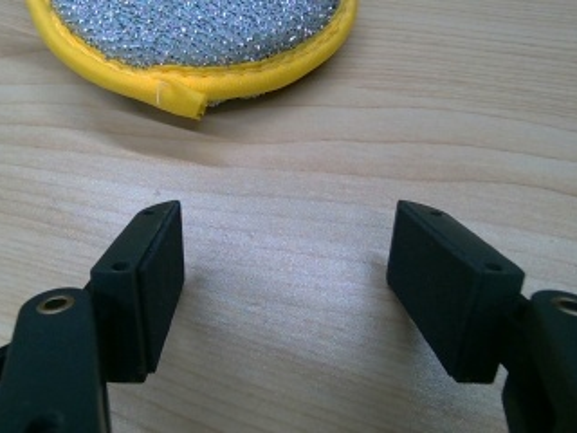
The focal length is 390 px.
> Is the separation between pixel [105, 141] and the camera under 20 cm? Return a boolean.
True
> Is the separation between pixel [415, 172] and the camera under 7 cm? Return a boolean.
False
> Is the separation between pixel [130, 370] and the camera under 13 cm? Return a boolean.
True
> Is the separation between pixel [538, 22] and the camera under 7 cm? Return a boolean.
False
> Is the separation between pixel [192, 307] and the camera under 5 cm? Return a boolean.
False
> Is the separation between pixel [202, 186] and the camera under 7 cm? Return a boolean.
False
